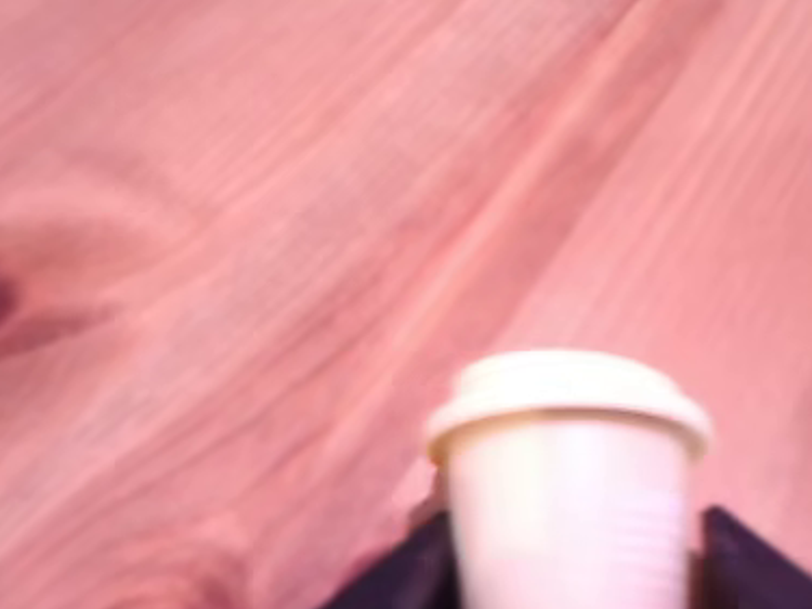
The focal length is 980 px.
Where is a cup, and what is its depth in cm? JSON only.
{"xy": [566, 447], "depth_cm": 10.7}
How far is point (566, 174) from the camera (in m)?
0.178
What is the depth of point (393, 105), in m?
0.186
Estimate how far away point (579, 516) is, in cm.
10.5
